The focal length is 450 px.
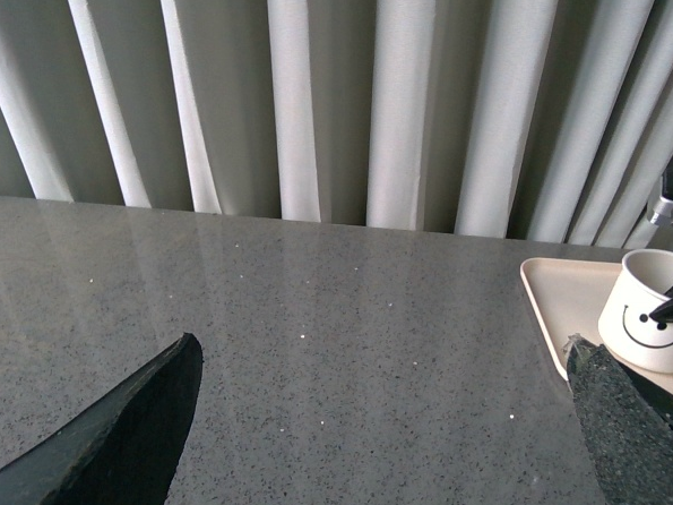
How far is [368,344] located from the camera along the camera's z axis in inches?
17.91

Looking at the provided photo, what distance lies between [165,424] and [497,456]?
0.335 metres

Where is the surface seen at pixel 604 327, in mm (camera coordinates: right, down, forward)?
(271, 76, 450)

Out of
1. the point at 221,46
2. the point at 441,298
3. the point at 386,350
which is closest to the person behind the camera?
the point at 386,350

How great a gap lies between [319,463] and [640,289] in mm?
314

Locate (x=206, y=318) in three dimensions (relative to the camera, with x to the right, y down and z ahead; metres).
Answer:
(-0.140, 0.071, 0.486)

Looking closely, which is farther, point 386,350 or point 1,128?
point 1,128

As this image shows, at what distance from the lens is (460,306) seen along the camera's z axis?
1.684ft

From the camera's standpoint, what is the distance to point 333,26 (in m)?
0.537

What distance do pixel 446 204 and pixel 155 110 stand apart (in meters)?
0.442

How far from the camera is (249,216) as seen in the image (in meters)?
0.696

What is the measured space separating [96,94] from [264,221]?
0.281 meters

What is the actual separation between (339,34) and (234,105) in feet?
0.558

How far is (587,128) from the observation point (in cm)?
54.0

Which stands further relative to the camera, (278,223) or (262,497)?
(278,223)

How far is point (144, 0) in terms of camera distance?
1.848 ft

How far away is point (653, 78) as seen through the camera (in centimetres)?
49.2

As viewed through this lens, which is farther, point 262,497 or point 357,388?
point 357,388

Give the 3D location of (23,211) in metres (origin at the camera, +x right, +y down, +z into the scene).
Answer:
(-0.490, -0.065, 0.703)

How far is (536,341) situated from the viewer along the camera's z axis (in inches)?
18.26

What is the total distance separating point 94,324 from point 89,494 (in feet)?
1.552

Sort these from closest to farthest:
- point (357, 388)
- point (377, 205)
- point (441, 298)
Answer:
point (357, 388) → point (441, 298) → point (377, 205)

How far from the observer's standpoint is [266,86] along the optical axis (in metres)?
0.623
